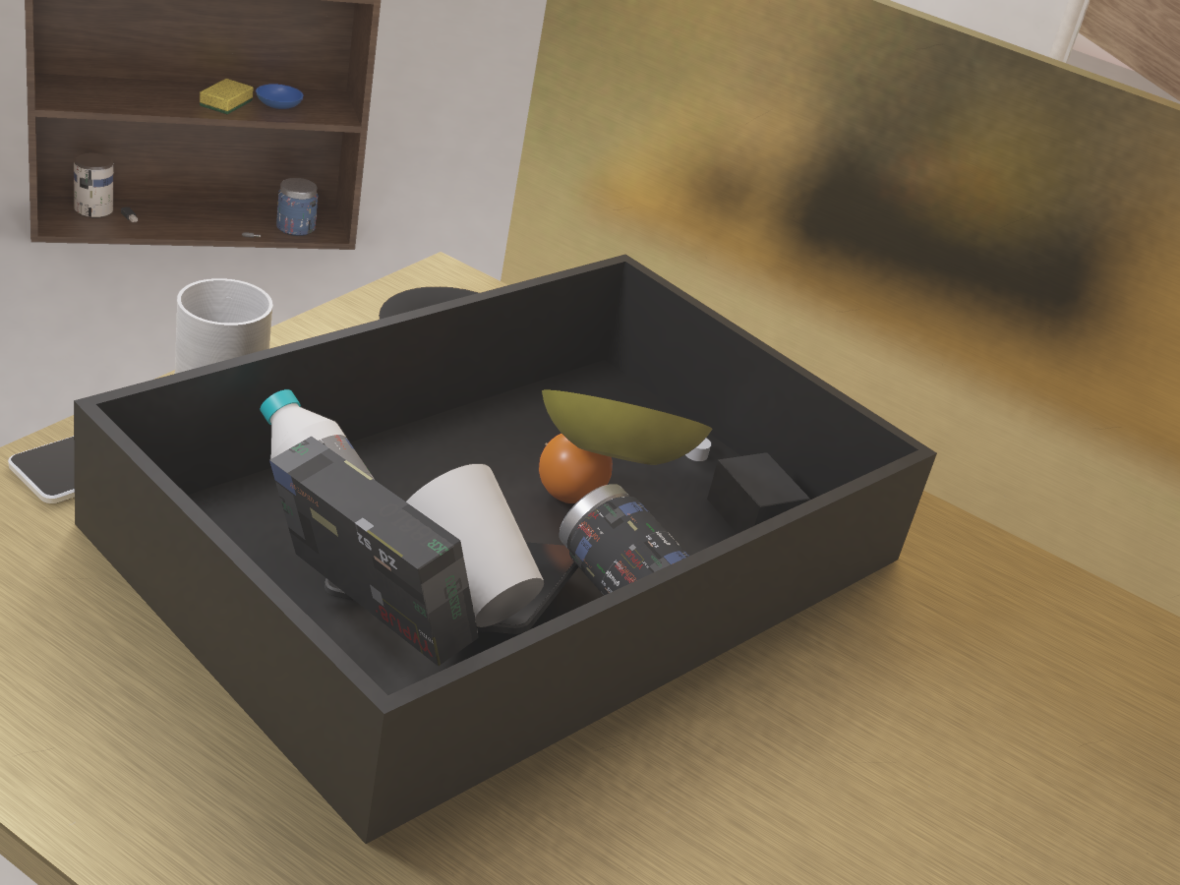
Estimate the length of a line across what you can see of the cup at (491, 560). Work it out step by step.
True size: about 11.8 cm
Edges: (442, 475), (520, 610)
Size in pixels = sqrt((520 - 442)^2 + (610 - 475)^2) = 156 px
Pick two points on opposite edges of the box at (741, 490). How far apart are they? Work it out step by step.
True size: about 7.2 cm
Edges: (712, 504), (783, 471)
Size in pixels = sqrt((783 - 712)^2 + (504 - 471)^2) = 78 px
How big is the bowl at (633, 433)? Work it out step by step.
True size: about 12.6 cm
Edges: (549, 414), (695, 447)
Size in pixels = sqrt((695 - 549)^2 + (447 - 414)^2) = 150 px
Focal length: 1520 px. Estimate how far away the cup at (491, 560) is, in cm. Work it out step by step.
Distance from the camera = focal length * true size / size in pixels = 1520 * 11.8 / 156 = 115.0 cm
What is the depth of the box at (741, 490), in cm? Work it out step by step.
Distance from the camera = focal length * true size / size in pixels = 1520 * 7.2 / 78 = 140.3 cm
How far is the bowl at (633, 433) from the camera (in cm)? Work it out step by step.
Distance from the camera = focal length * true size / size in pixels = 1520 * 12.6 / 150 = 127.7 cm
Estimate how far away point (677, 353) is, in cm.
151.7
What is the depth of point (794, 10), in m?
1.55
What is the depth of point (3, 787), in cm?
99.9
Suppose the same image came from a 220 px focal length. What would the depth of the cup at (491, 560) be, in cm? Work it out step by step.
Distance from the camera = focal length * true size / size in pixels = 220 * 11.8 / 156 = 16.6 cm
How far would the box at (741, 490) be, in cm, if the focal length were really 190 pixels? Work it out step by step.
Distance from the camera = focal length * true size / size in pixels = 190 * 7.2 / 78 = 17.5 cm
